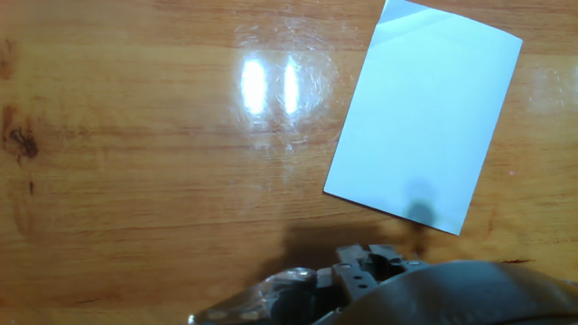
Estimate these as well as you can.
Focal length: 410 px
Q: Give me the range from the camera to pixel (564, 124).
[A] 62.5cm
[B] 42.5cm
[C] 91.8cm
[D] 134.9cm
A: [B]
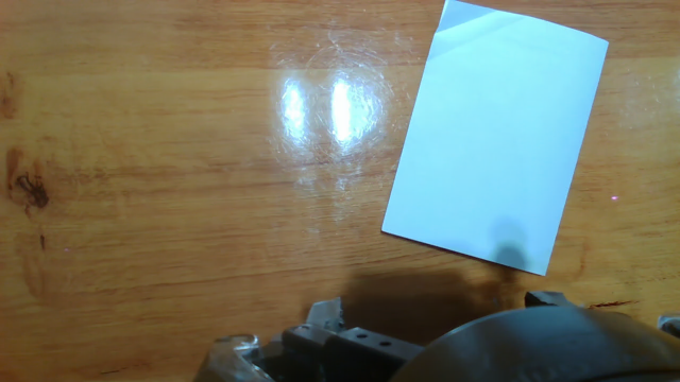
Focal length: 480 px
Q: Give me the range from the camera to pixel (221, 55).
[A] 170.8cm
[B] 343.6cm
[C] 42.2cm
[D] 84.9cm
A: [C]
